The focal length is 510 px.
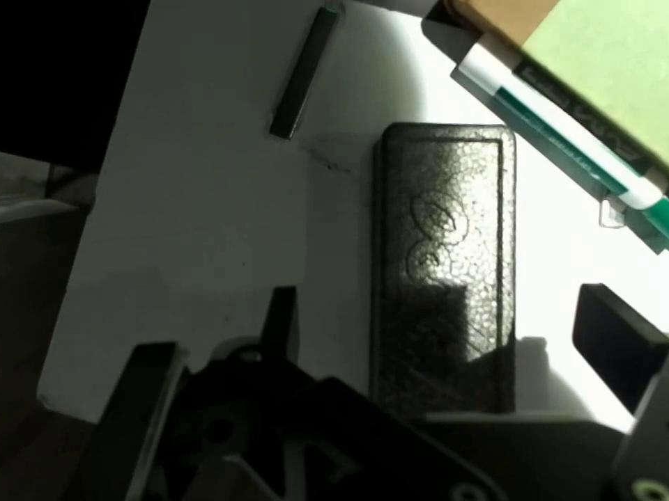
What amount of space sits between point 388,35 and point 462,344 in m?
0.13

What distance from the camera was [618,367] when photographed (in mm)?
134

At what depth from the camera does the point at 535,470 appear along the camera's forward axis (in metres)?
0.08

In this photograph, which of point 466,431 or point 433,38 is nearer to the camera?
point 466,431

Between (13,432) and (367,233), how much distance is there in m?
0.39

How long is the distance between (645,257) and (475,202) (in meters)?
0.08

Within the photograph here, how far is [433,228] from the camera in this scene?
199 mm

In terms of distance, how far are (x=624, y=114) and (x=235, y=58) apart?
0.506 ft

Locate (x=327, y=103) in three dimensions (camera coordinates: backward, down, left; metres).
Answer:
(-0.217, -0.062, 0.003)

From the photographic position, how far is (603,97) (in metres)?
0.18

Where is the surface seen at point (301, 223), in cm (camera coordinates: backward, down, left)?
(-22.0, -1.2, 1.4)

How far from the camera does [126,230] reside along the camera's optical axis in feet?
0.74

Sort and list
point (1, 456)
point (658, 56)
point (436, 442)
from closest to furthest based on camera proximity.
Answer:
point (436, 442) → point (658, 56) → point (1, 456)

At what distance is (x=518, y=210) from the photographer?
8.31 inches

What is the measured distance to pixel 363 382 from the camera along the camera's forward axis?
0.22 metres

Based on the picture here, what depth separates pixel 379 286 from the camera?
204 mm

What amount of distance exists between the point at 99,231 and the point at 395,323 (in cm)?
13.5

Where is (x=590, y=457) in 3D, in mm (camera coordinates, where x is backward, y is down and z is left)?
(-85, 35, -43)

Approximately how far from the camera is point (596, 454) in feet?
0.28

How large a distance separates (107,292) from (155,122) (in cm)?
7.7

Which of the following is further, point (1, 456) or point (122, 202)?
point (1, 456)

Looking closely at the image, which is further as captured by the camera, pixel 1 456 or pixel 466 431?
pixel 1 456

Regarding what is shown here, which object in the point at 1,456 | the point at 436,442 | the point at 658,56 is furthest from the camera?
the point at 1,456
